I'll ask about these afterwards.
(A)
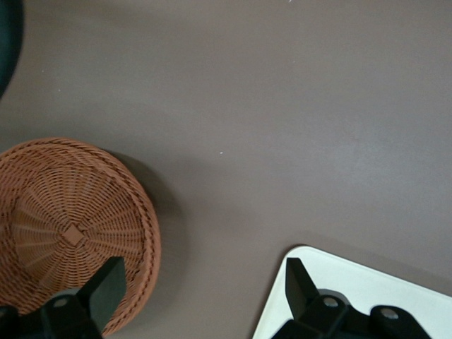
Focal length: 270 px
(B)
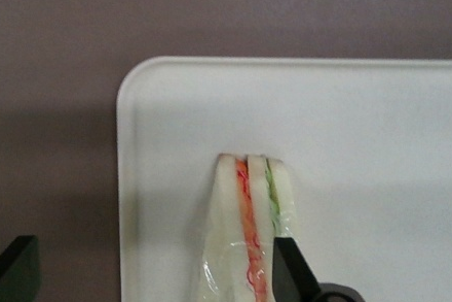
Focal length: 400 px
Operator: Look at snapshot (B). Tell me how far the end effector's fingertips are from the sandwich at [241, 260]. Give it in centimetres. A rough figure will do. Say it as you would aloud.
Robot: Nine centimetres
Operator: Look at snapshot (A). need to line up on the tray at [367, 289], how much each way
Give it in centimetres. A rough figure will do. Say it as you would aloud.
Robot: Twenty-two centimetres right / sixteen centimetres down
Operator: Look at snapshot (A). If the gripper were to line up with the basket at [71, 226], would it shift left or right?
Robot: Left
